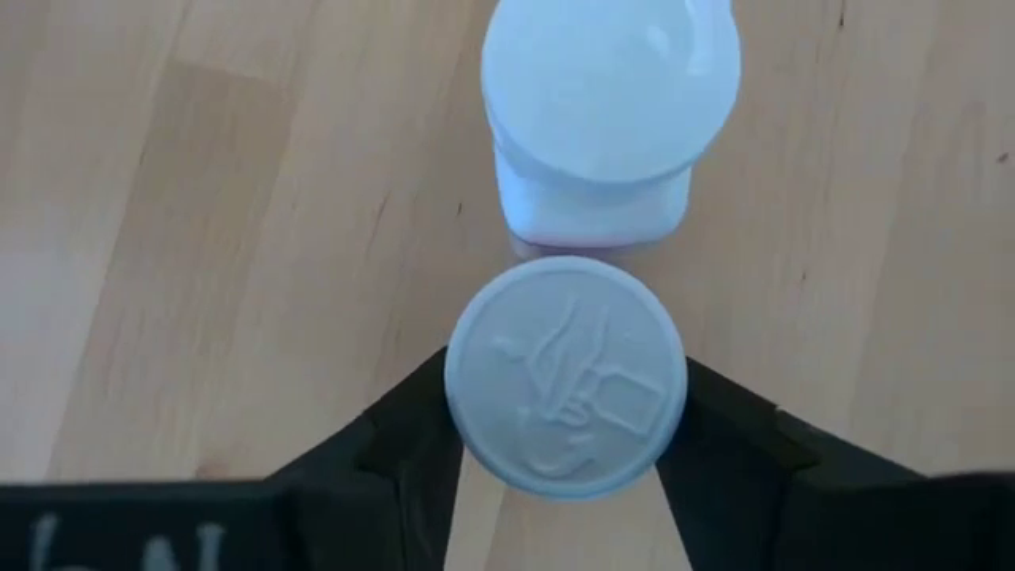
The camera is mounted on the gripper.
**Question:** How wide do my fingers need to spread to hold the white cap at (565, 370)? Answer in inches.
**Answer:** about 1.4 in

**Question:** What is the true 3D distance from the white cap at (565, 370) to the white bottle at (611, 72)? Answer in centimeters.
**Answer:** about 4.3 cm

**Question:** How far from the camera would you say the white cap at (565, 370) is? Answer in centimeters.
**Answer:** about 7.3 cm

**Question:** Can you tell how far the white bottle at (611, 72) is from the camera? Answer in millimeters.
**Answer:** about 73 mm

